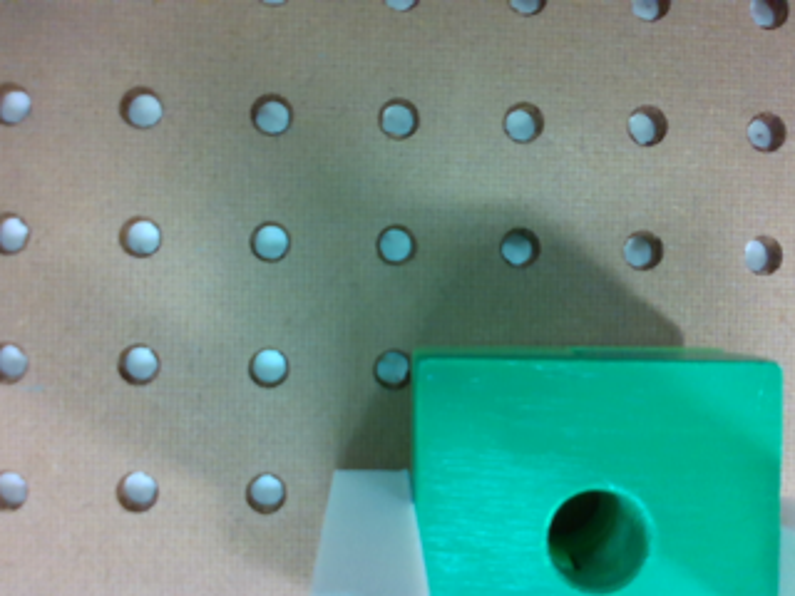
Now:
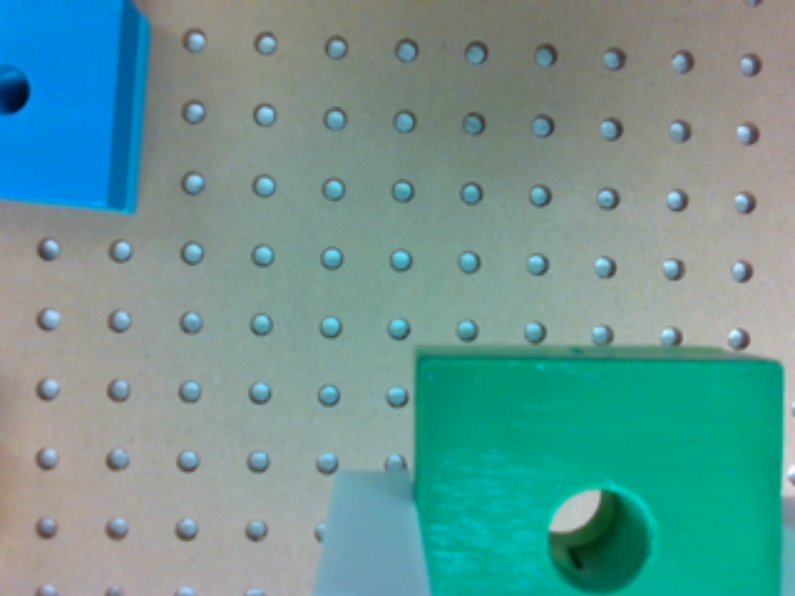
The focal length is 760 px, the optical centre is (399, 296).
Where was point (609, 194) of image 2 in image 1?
[767, 126]
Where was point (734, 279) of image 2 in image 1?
out of view
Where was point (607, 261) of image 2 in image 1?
[763, 246]
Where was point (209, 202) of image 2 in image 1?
[40, 139]
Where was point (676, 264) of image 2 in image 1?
out of view
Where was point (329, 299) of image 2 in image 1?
[265, 317]
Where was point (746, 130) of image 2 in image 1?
out of view
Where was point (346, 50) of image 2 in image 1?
out of view
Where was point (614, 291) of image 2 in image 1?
[779, 299]
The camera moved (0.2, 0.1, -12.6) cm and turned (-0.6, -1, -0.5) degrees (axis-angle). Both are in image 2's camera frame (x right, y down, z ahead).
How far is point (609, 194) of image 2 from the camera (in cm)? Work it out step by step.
Same point in image 1: (767, 126)
Lens distortion: small
Corrected for the turn = (767, 126) rotated by (0.6, 1, 0.5) degrees = (786, 119)
Shift in x = 786 - 609 = 177 px
Pixels from centre = 786 - 399 = 387 px
Depth = (focal length · move right - pixels from centre · move ahead) / shift = (760 · 0.2 - 387 · (-12.6)) / 177 = (152 - (-4876.2)) / 177 = 5028.2 / 177 = 28.4 cm
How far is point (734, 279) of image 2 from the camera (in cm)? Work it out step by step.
Same point in image 1: out of view, so can't triangulate
Depth ≈ 28.5 cm
